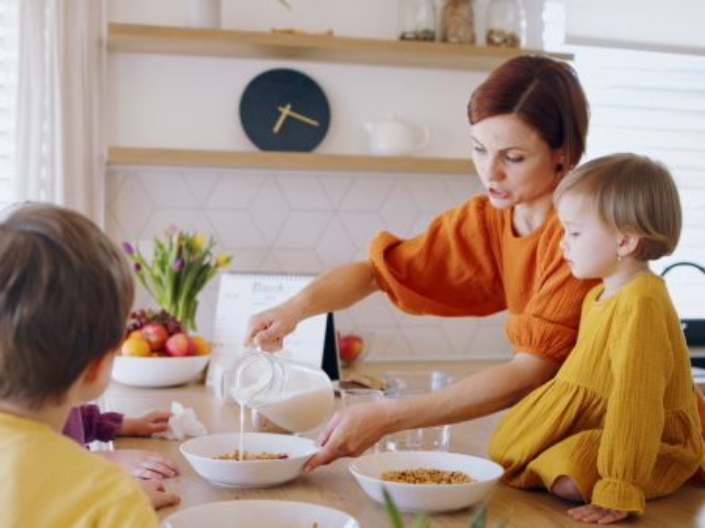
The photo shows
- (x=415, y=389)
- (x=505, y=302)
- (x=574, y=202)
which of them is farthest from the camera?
(x=505, y=302)

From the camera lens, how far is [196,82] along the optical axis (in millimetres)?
3043

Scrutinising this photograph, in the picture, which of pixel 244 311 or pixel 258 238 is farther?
pixel 258 238

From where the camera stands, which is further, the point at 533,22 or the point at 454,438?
the point at 533,22

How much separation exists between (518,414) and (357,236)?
1.81 meters

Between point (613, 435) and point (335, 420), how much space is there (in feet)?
1.36

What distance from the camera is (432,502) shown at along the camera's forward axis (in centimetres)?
121

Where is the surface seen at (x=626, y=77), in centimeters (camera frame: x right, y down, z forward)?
(104, -71, 352)

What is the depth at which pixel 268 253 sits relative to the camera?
123 inches

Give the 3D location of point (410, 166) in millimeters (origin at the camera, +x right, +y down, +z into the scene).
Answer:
(189, -320, 3004)

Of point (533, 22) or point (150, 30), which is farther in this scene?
point (533, 22)

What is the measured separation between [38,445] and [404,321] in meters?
2.43

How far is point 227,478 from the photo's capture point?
133 cm

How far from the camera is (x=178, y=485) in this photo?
4.47 feet

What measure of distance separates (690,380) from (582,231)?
27 centimetres

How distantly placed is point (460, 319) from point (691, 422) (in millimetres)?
1950

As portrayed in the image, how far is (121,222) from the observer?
3.01 metres

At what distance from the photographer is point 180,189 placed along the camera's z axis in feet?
10.00

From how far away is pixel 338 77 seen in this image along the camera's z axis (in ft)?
10.4

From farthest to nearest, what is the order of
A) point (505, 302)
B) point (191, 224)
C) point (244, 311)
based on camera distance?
1. point (191, 224)
2. point (244, 311)
3. point (505, 302)

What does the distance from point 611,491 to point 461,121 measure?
222 centimetres

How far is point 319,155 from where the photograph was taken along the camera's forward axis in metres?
2.92

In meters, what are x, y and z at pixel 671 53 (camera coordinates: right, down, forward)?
(1.19, -0.79, 3.46)
